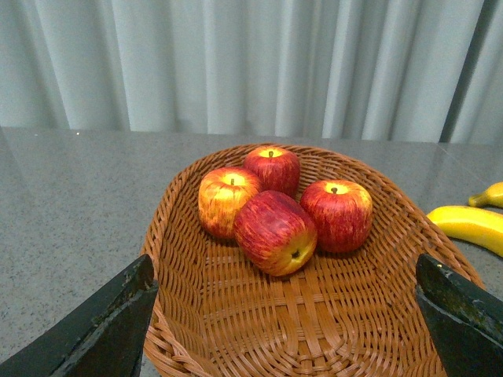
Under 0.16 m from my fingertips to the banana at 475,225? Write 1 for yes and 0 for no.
0
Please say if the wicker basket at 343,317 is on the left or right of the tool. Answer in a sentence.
With the gripper as reference, the wicker basket at 343,317 sits to the right.
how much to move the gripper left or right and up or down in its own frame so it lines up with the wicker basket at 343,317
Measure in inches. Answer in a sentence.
In the tool frame, pointing the fingers straight at the wicker basket at 343,317 calls for a shift of 2.5 in right and 5.6 in down.
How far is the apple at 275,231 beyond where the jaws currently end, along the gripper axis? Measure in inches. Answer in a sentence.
The along-axis distance from the fingertips to the apple at 275,231 works out to 5.0 in.
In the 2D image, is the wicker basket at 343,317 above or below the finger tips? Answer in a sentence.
In the 2D image, the wicker basket at 343,317 is below the finger tips.
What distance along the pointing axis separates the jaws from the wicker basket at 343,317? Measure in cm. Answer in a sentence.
In the gripper's forward direction, the gap from the tips to the wicker basket at 343,317 measures 8.9 cm.
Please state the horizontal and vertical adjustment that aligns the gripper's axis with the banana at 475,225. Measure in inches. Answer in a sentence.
Aligning the claw with the banana at 475,225 in the gripper's own frame takes 9.3 in right and 5.2 in down.
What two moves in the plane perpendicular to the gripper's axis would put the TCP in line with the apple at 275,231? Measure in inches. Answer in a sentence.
The in-plane displacement from the gripper axis to the apple at 275,231 amounts to 0.4 in right and 3.3 in down.
